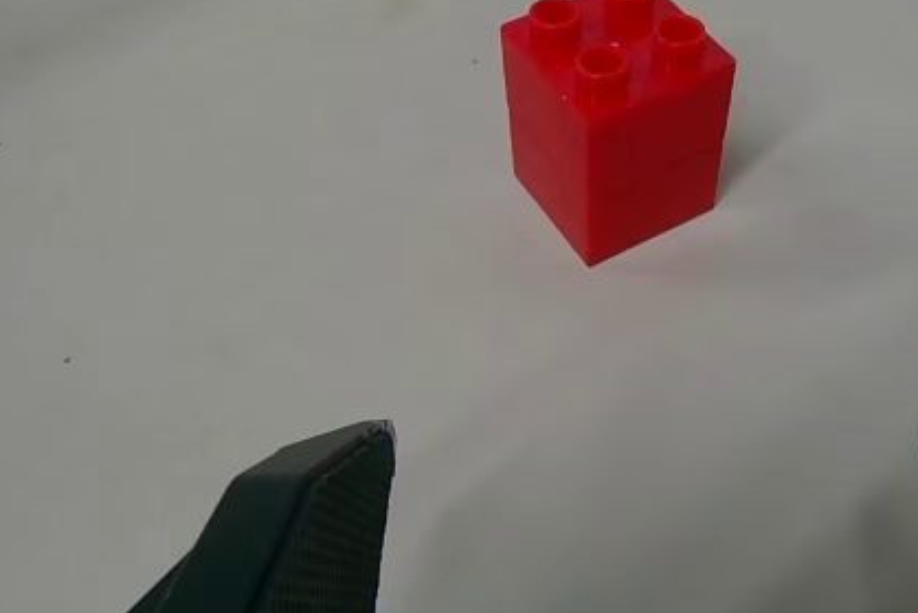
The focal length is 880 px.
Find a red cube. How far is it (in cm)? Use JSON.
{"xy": [618, 77], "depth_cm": 13.9}
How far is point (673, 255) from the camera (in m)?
0.166
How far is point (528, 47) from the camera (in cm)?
14.9
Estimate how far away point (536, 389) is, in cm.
14.7
